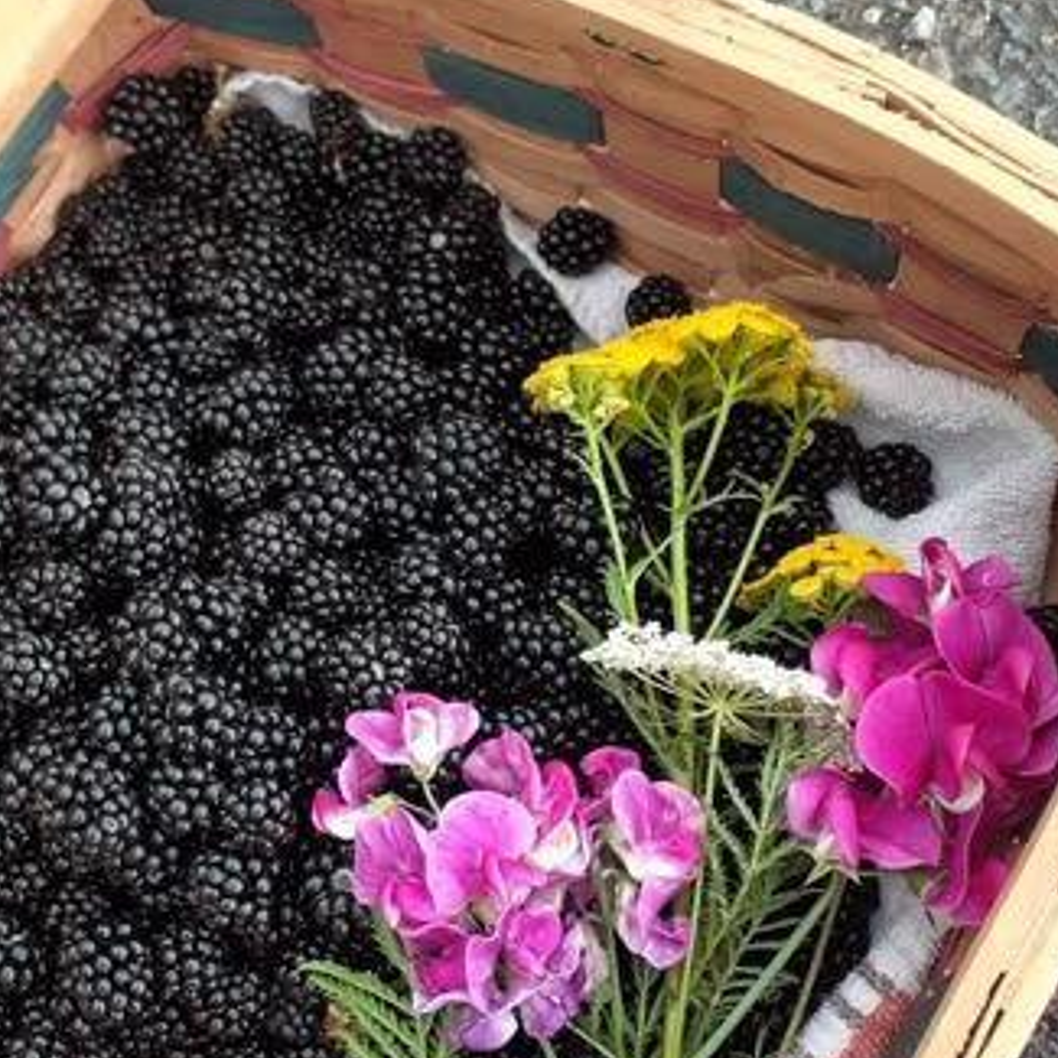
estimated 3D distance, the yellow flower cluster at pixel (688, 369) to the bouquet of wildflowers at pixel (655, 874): 11 centimetres
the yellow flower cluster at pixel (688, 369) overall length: 6 centimetres
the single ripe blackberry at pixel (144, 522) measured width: 2 centimetres
